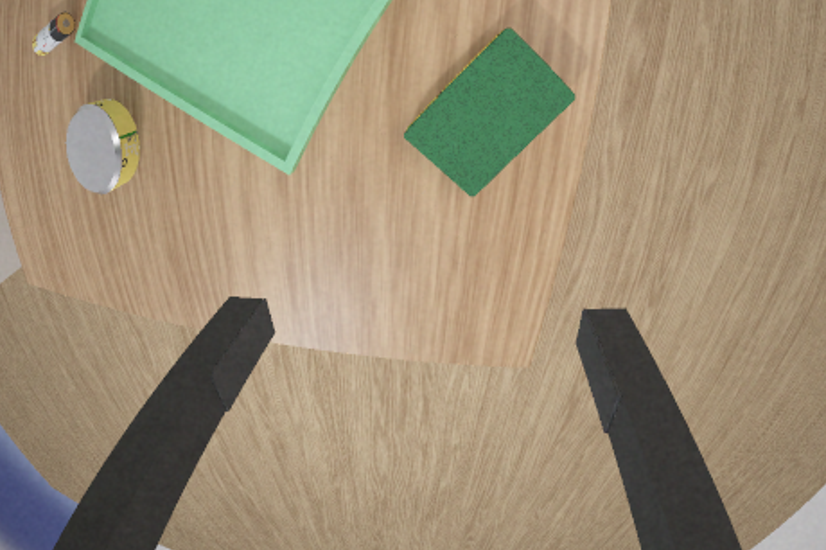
> After a 10 cm push forward along its pointing axis, is the end effector still shy of the can at (103, 146)?
Yes.
> Lateral shift needed to align the end effector with the battery at (60, 35)?
Roughly 36.6 cm to the left.
> Based on the wrist camera, what up or down move of the end effector aligns it with the can at (103, 146)?
Moving 2.7 cm up aligns it.
> how far in front of the tool tip is the tray at (237, 4), along the approach
21.1 cm ahead.
> lateral delta fingertips to the sponge at (489, 112)
My estimate is 2.5 cm to the right.
> Tell the distance of the fingers tips to the spot at pixel (230, 72).
I estimate 28.0 cm.
> Which way is the tray at (237, 4) from the fingertips, left or right, and how far?
It comes to 16.2 cm to the left.
> The can at (103, 146) sideways from the fingers: how far?
Maybe 30.1 cm to the left.
